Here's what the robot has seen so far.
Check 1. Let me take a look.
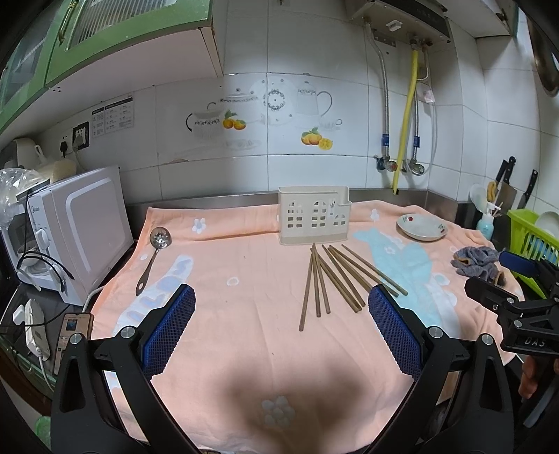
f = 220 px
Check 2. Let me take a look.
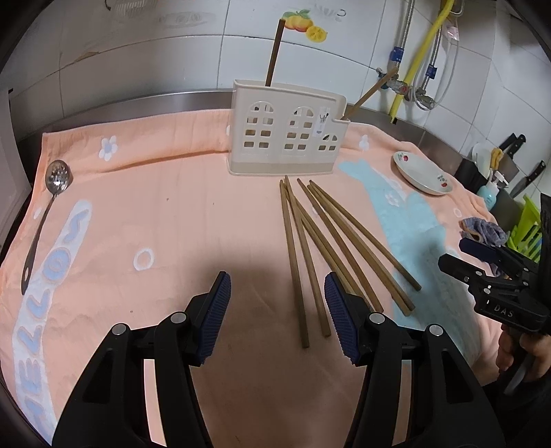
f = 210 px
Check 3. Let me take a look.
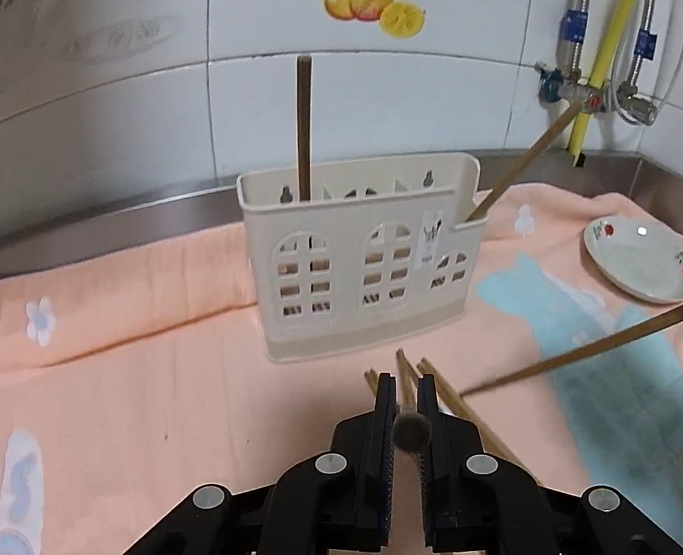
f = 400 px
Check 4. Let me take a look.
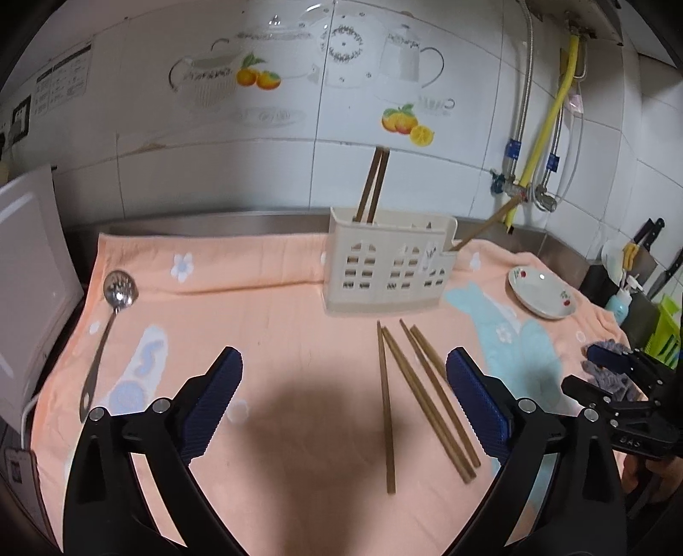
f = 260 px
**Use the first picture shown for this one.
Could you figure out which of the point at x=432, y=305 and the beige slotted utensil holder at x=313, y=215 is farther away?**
the beige slotted utensil holder at x=313, y=215

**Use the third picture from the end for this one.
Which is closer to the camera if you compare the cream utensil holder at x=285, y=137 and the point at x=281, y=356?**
the point at x=281, y=356

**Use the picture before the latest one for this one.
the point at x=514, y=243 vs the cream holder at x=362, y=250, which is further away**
the point at x=514, y=243

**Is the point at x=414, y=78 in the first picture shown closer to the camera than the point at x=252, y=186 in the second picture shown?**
no

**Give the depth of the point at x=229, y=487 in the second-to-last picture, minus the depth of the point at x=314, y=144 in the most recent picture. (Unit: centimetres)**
-12.5 centimetres

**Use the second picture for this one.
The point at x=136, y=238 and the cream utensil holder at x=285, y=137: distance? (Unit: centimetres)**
roughly 24.4 centimetres

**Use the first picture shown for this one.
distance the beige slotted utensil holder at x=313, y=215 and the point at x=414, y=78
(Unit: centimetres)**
roughly 56.6 centimetres

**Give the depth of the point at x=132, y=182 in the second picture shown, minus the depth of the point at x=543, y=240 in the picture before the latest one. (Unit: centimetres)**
-19.5 centimetres

